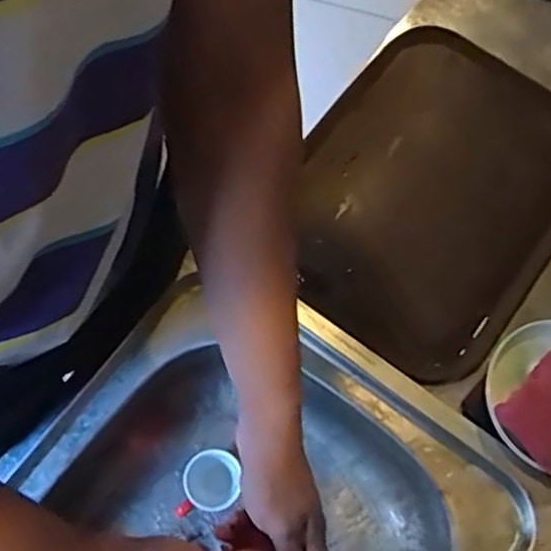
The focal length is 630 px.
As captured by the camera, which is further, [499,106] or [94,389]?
[499,106]

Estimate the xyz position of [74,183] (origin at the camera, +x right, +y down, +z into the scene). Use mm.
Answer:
(-97, -44, 306)

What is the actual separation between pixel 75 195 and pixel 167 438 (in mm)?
505

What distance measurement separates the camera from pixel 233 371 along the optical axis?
46.7 centimetres

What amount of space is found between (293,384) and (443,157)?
47.5 centimetres

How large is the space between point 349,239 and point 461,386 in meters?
0.218

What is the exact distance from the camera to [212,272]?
0.426 meters

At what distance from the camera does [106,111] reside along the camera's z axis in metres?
0.298

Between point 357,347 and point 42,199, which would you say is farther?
point 357,347

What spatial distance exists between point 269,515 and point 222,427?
30.3 centimetres

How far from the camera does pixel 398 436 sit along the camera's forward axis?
0.646 m

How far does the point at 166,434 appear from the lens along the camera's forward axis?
2.488ft

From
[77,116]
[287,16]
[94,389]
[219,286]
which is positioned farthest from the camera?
[94,389]

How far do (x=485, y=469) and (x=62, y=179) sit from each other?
0.507 m

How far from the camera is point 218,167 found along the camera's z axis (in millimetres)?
389

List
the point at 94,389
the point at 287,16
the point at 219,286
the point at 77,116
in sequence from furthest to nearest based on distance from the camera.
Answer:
the point at 94,389 → the point at 219,286 → the point at 287,16 → the point at 77,116

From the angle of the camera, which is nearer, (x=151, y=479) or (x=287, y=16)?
(x=287, y=16)

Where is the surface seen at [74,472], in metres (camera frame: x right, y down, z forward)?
(-0.227, 0.222, 0.719)

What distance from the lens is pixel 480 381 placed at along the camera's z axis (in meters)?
0.639

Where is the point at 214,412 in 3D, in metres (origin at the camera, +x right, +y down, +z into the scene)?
(-0.074, 0.167, 0.767)

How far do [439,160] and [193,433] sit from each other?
1.519ft

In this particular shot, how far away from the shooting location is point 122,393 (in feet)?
2.136

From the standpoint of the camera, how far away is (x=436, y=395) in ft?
2.122
